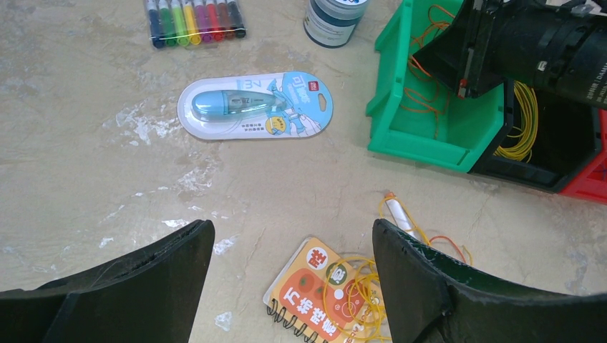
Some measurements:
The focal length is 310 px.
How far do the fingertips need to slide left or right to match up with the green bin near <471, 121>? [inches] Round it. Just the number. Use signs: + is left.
-7

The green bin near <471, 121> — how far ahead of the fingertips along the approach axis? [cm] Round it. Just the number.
19

